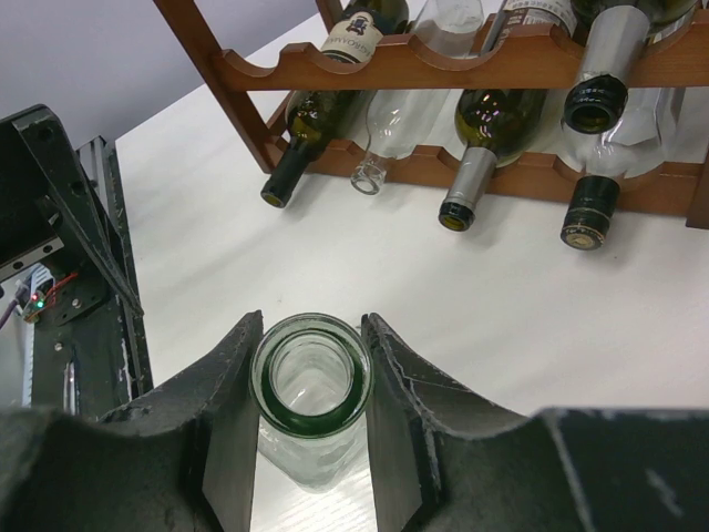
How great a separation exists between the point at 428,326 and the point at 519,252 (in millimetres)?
96

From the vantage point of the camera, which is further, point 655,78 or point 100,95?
point 100,95

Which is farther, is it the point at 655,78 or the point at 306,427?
the point at 655,78

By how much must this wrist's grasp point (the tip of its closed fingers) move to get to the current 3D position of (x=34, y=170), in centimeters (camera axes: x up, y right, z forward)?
(7.3, -17.1, 11.3)

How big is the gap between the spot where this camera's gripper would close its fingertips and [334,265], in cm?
30.3

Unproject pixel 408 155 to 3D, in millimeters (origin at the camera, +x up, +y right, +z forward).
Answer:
(105, 50, 461)

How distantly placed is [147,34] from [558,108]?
0.641 metres

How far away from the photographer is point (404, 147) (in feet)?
1.511

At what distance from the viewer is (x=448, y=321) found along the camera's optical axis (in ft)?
1.242

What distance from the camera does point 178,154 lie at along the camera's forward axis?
2.190 ft

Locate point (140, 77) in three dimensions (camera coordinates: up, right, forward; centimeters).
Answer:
(31.5, -35.7, 77.1)

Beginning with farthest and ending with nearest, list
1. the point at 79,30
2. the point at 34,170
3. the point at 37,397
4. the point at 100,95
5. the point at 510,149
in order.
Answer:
the point at 100,95 > the point at 79,30 > the point at 37,397 > the point at 510,149 > the point at 34,170

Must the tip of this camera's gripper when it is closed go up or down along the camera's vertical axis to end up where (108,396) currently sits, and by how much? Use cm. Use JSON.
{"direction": "down", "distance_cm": 10.8}

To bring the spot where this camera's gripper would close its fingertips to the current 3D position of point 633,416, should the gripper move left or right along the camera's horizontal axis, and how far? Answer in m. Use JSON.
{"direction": "right", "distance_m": 0.033}

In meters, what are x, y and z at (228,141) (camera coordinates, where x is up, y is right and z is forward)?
(0.170, -0.172, 0.643)

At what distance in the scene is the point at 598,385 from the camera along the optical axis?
31.8 cm

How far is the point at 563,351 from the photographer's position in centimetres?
33.8

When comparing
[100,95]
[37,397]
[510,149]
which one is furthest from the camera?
[100,95]

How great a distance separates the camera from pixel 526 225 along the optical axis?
0.408m

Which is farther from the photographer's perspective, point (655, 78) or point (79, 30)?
point (79, 30)

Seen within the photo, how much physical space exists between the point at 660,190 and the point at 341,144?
27.4cm

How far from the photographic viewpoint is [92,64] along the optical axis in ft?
2.385

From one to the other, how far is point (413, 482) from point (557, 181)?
14.52 inches

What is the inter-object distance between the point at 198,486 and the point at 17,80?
2.835 ft

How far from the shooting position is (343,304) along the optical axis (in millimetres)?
420

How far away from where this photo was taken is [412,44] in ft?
1.146

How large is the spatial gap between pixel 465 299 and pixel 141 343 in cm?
32.5
